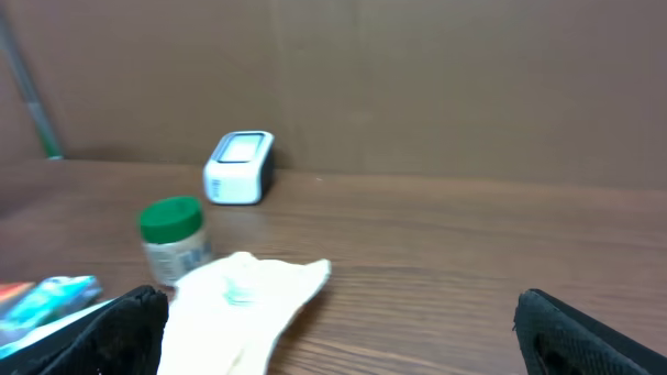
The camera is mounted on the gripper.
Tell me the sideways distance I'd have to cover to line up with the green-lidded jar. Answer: Looks like 18.7 centimeters to the left.
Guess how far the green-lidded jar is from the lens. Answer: Roughly 37.3 centimeters.
